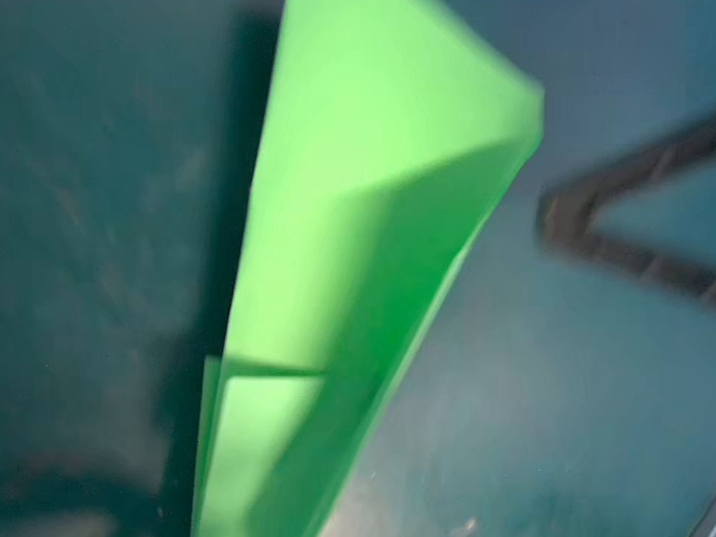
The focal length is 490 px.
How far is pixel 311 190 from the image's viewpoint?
0.473 ft

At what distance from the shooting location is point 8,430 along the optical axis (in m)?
0.095

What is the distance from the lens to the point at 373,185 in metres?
0.156

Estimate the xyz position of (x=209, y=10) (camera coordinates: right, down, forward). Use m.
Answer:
(-0.038, -0.061, 0.133)

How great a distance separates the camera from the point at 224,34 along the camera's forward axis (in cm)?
13.5

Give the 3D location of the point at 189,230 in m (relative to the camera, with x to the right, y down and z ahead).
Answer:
(-0.042, -0.008, 0.123)

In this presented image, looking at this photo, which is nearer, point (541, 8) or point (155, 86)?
point (155, 86)

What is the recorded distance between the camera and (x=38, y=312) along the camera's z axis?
3.99 inches

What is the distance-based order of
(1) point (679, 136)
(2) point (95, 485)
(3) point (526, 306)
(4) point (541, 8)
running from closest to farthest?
(2) point (95, 485), (1) point (679, 136), (3) point (526, 306), (4) point (541, 8)

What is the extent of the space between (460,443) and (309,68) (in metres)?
0.131

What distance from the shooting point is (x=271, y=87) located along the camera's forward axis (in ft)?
0.463

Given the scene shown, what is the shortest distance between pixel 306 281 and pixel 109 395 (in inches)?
2.29

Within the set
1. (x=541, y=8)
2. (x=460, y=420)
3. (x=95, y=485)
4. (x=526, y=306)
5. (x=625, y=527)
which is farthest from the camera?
(x=625, y=527)

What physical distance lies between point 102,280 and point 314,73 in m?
0.080

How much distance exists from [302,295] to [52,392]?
65mm

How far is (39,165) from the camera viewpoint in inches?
4.13

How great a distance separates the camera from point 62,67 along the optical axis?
11.0 centimetres

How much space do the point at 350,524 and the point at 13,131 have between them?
0.424ft

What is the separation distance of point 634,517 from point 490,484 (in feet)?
0.465

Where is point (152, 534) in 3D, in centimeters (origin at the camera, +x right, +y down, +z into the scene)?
(-4.9, 5.9, 11.0)

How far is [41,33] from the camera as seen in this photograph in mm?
108

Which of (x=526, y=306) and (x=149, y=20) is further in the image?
(x=526, y=306)

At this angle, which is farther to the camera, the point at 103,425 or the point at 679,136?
the point at 679,136
